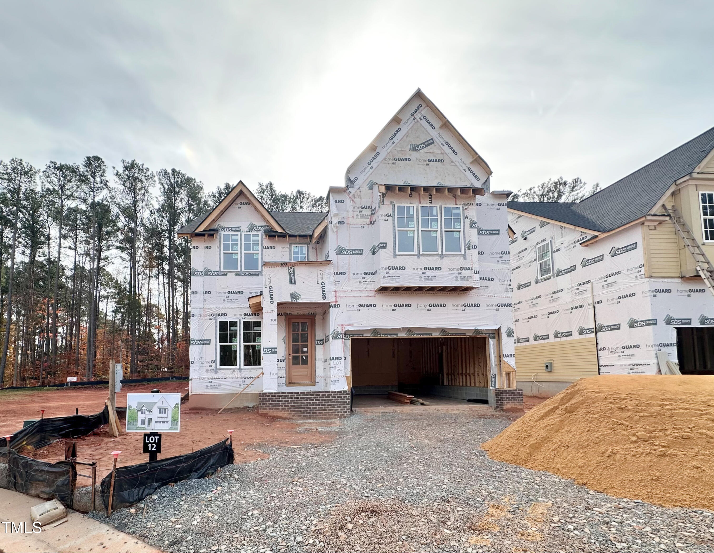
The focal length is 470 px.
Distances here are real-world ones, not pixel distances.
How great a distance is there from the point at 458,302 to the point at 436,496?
31.8 feet

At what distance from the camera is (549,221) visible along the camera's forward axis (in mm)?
20328

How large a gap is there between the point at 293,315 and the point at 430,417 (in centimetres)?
601

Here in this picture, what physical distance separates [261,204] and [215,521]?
1350 centimetres

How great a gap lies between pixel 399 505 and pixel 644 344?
13049 millimetres

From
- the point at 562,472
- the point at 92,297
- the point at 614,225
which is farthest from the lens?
the point at 92,297

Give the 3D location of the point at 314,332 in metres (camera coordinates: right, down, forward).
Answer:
(-1.54, 2.03, 16.78)

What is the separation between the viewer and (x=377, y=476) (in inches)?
285

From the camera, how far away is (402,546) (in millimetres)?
4695

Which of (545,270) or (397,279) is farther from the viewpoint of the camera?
(545,270)

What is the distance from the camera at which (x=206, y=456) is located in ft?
23.5

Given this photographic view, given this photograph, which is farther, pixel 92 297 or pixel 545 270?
pixel 92 297

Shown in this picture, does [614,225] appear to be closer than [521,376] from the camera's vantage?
Yes

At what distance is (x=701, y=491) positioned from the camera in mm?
5801

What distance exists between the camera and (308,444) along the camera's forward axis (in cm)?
999

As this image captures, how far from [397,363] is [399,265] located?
10.4 meters

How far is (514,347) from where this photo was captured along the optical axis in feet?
58.7

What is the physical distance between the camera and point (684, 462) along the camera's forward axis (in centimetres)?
635

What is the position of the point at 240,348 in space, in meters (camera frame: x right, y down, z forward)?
(-4.23, 2.61, 16.89)

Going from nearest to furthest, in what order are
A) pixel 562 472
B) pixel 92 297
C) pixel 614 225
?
pixel 562 472, pixel 614 225, pixel 92 297

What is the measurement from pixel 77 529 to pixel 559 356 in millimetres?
18459

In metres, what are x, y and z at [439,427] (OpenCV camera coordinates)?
(2.13, 3.90, 12.05)

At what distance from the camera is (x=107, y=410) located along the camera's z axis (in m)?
11.0
